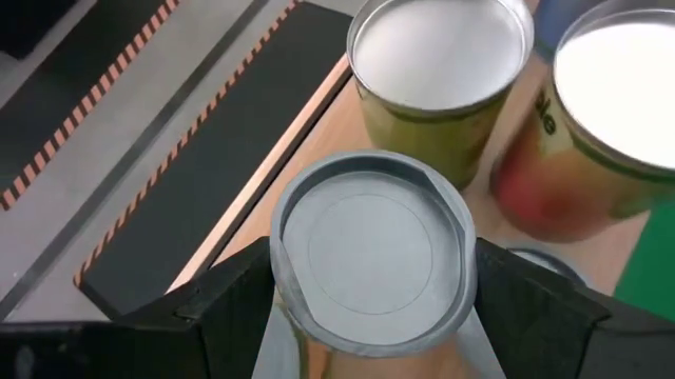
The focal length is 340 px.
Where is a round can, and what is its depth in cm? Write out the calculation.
Location: (373, 236)
Edge pixels: (272, 266), (473, 261)
Apparent size = √((473 − 272)² + (266 − 261)²) = 201 px
Real size ≈ 5.8 cm
Distance = focal length × real size ÷ apparent size = 340 × 5.8 ÷ 201 = 9.8 cm
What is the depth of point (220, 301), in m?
0.068
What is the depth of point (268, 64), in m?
1.389
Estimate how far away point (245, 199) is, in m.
0.258
